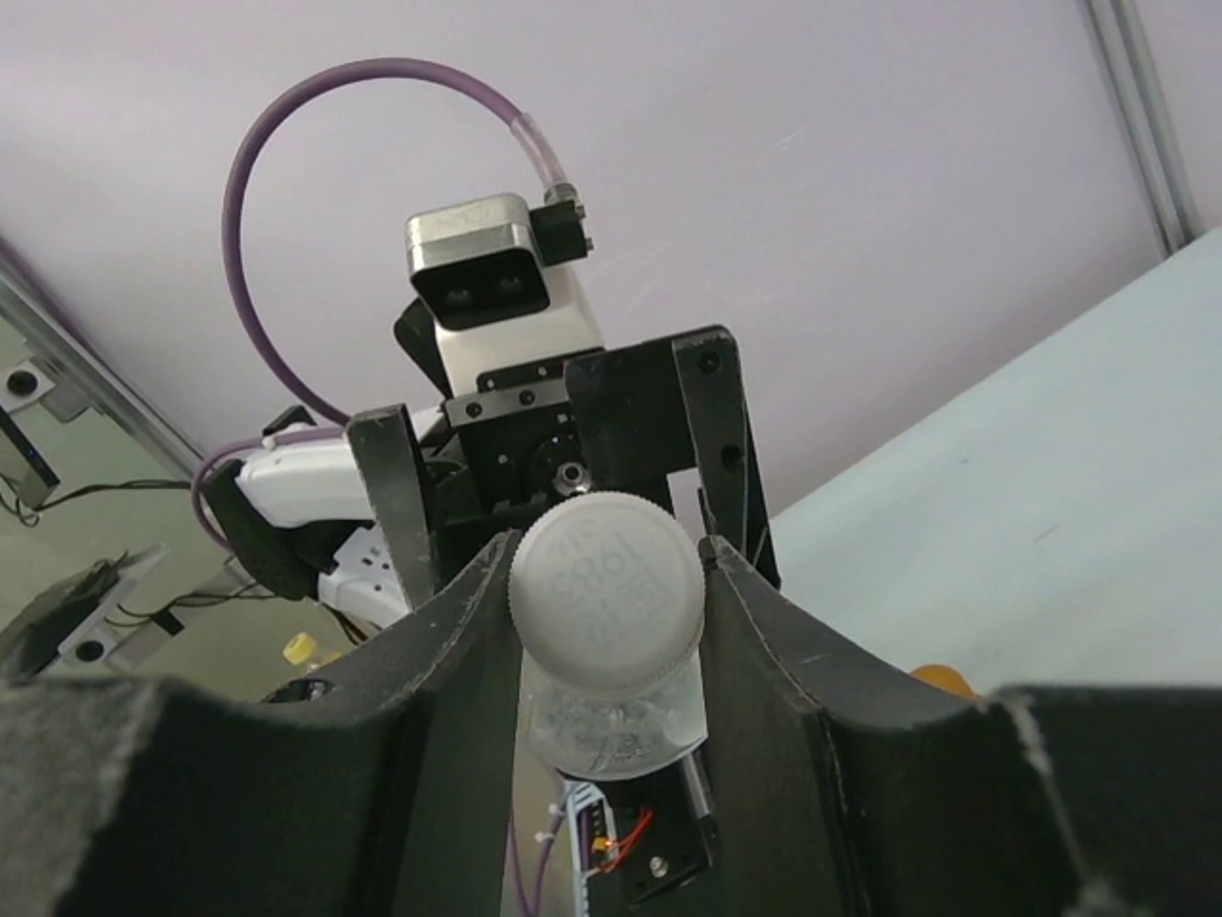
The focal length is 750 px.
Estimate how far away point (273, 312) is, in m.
0.744
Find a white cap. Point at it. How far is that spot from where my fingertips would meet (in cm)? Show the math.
Where the fingertips would meet: at (613, 548), depth ≈ 14.9 cm
White cap: at (604, 574), depth ≈ 11.9 cm
Forward = object depth − fingertip depth = 11.9 − 14.9 = -3.0 cm
Right of the fingertips ≈ -0.1 cm
Down from the fingertips ≈ 0.1 cm
Total distance = √(forward² + right² + down²) = √((-3.0)² + (-0.1)² + 0.1²) = 3.0 cm
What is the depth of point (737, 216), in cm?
77.3
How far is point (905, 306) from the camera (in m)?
0.828
